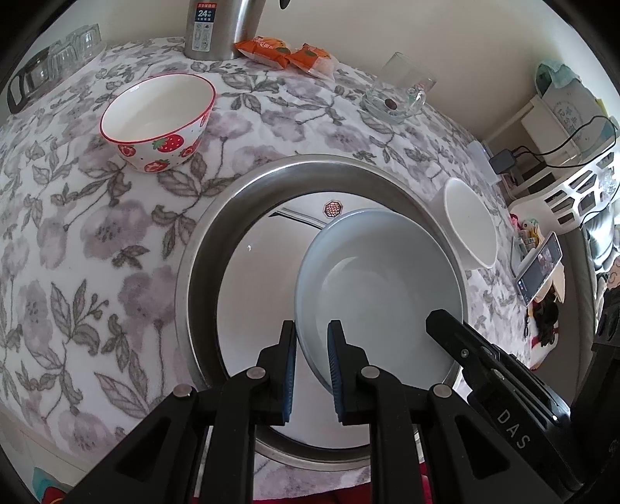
Where along the depth axis is the surface at x=427, y=235, counting from the camera? Answer in a sentence.
Answer: In this image, the depth of the surface at x=427, y=235 is roughly 14.0 centimetres.
In terms of distance to the camera, which is greater: the surface at x=246, y=327 or the surface at x=286, y=94? Answer in a sentence.
Answer: Of the surface at x=246, y=327 and the surface at x=286, y=94, the more distant from the viewpoint is the surface at x=286, y=94.
Range to the surface at x=195, y=250? Answer in a sentence.
Answer: The distance from the camera to the surface at x=195, y=250 is 12.4 centimetres.
